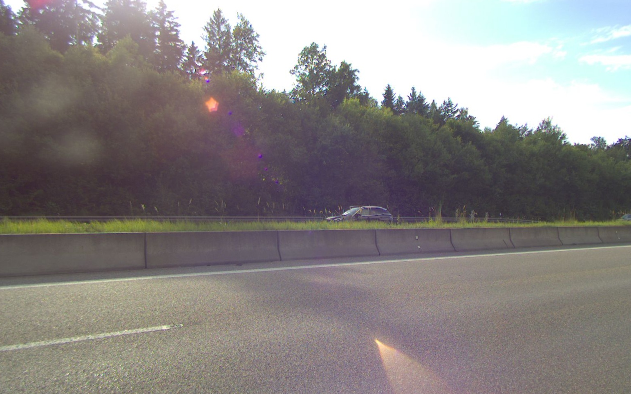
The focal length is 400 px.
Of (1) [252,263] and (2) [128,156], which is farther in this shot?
(2) [128,156]

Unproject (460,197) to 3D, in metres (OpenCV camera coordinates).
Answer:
(16.84, 0.13, 47.85)

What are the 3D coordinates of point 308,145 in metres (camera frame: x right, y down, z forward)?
(-0.72, -4.55, 37.06)

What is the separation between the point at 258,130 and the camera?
34.5 m

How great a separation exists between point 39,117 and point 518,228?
2820 centimetres

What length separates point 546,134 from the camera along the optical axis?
61768 millimetres

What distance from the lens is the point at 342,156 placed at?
38.5m

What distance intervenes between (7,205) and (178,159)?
11046mm

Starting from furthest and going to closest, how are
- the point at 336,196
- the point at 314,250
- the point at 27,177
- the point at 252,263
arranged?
the point at 336,196, the point at 27,177, the point at 314,250, the point at 252,263

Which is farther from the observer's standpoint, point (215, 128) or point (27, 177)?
point (215, 128)

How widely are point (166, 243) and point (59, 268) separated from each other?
2.24 m

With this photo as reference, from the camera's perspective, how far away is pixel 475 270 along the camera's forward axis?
31.3 feet

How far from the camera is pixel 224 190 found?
3290cm

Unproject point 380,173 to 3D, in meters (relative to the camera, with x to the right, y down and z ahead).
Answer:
(6.58, -2.34, 41.87)

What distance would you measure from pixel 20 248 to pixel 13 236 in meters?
0.28

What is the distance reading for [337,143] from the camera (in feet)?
121

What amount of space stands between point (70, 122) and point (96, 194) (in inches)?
200

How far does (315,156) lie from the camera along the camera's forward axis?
3763 centimetres

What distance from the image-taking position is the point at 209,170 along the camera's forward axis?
32.1 m

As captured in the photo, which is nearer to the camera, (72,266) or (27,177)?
(72,266)

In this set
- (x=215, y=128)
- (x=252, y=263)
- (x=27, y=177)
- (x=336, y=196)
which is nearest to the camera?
(x=252, y=263)

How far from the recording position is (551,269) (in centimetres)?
988

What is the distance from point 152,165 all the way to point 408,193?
86.7 ft
